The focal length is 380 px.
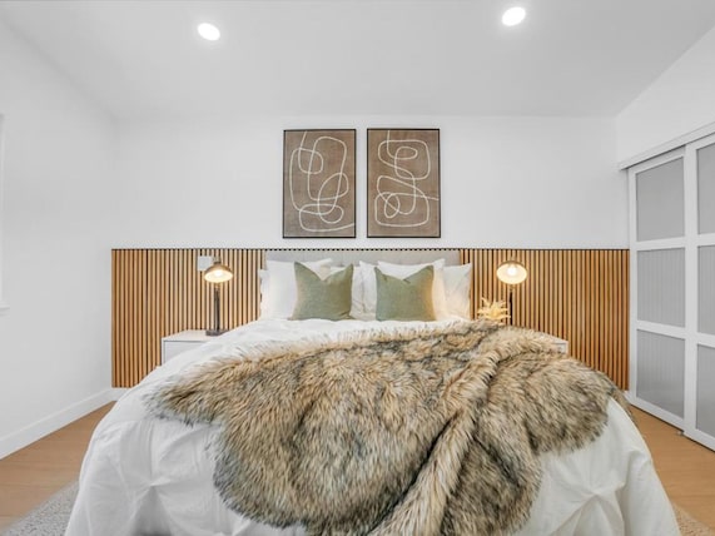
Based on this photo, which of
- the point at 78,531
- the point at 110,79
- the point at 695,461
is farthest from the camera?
the point at 110,79

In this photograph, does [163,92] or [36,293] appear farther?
[163,92]

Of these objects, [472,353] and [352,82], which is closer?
[472,353]

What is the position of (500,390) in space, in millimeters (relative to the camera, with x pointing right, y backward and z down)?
(475, -1274, 406)

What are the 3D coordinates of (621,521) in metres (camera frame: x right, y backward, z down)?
(0.84, -1.21, 0.80)

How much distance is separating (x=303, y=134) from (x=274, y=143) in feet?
0.89

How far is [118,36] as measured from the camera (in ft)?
8.39

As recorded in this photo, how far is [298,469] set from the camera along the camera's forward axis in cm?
113

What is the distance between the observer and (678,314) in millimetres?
2826

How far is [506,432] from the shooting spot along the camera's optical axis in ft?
3.82

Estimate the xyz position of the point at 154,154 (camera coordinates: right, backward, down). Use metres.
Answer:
(-1.82, -3.46, -1.01)

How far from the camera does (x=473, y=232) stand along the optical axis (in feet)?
11.2

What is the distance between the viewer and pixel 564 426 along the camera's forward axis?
1224mm

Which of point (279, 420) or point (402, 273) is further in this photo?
point (402, 273)

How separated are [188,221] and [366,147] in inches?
67.8

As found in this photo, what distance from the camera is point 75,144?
297 centimetres

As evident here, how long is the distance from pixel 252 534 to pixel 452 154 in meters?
3.14

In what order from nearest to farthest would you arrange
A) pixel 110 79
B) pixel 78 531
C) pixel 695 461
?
pixel 78 531 < pixel 695 461 < pixel 110 79

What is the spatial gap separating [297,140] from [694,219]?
3075 millimetres

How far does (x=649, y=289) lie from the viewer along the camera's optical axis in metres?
3.14

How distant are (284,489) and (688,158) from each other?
331 cm

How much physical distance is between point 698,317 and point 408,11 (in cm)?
280

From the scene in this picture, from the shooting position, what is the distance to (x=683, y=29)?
244 cm
